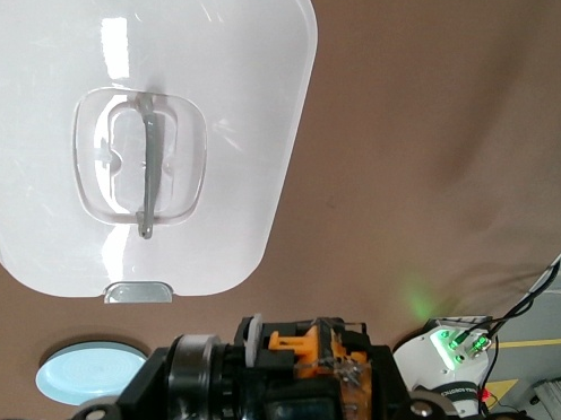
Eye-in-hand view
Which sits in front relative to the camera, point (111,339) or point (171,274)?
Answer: point (171,274)
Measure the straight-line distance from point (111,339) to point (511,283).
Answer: 29.7 inches
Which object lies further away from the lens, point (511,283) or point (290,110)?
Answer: point (511,283)
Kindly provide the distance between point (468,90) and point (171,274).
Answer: 16.6 inches
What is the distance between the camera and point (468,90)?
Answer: 21.3 inches
